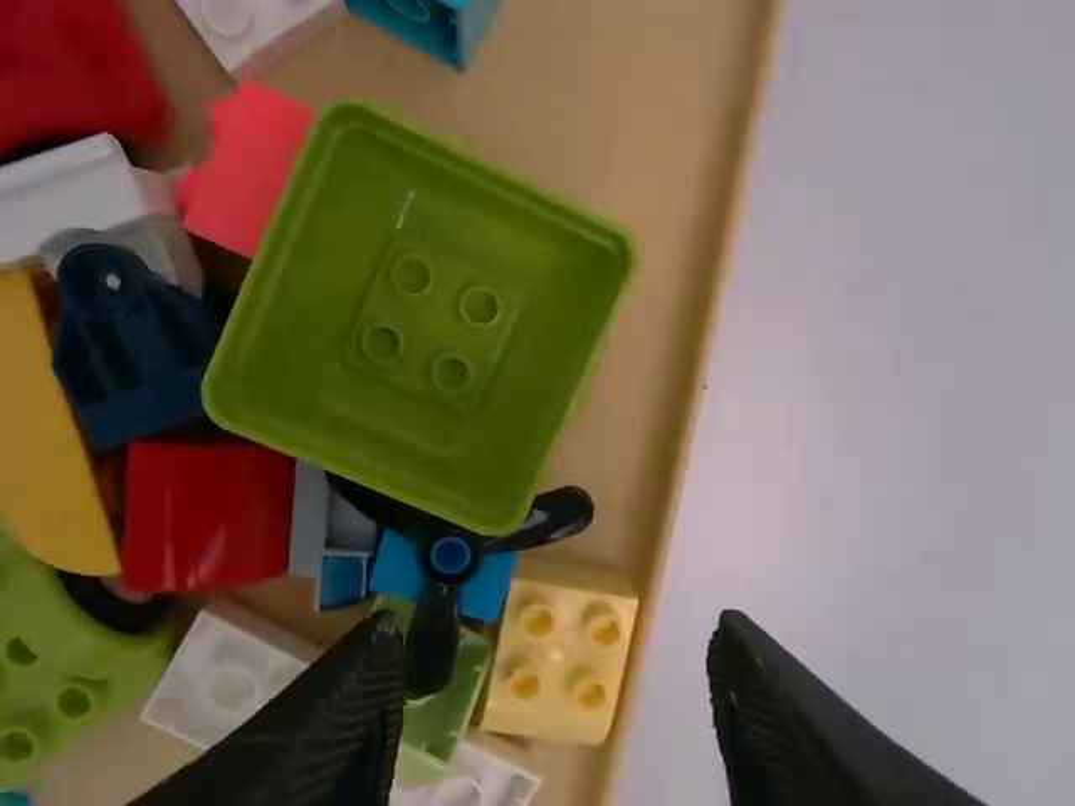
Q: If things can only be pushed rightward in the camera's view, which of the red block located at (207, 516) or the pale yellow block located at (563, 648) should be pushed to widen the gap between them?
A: The pale yellow block.
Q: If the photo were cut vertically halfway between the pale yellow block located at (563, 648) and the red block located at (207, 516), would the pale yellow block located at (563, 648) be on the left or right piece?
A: Right.
